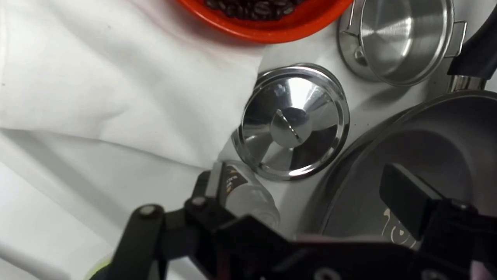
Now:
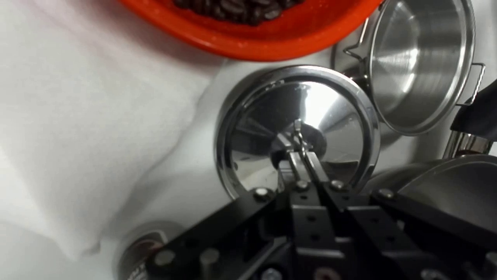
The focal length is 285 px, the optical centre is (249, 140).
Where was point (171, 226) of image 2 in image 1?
[239, 163]
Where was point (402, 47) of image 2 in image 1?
[397, 18]
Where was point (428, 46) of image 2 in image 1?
[419, 14]
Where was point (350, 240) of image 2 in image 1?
on the gripper
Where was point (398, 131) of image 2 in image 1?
[398, 85]
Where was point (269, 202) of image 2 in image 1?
on the gripper
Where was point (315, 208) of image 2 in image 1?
on the gripper
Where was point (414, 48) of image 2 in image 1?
[408, 17]
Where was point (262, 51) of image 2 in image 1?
[283, 36]
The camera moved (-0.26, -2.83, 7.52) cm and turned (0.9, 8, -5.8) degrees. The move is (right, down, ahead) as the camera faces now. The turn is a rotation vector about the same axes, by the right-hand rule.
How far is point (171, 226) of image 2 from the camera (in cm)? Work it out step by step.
Same point in image 1: (239, 163)
Lens distortion: small
Without the rotation = (239, 163) rotated by (-0.9, -8, 5.8) degrees = (196, 165)
Shift in y = 165 - 226 = -61 px
Pixels from centre = 165 - 140 = 25 px
Depth = (focal length × move down - pixels from centre × move ahead) / shift = (285 × (-2.83) - 25 × 7.52) / (-61) = (-806.55 - 188) / (-61) = -994.55 / (-61) = 16.3 cm
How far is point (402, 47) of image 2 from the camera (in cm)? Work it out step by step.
Same point in image 1: (397, 18)
Lens distortion: small
Without the rotation = (397, 18) rotated by (-0.9, -8, 5.8) degrees = (359, 43)
Shift in x = 359 - 402 = -43 px
Pixels from centre = 359 - 249 = 110 px
Depth = (focal length × move right - pixels from centre × move ahead) / shift = (285 × (-0.26) - 110 × 7.52) / (-43) = (-74.1 - 827.2) / (-43) = -901.3 / (-43) = 21.0 cm
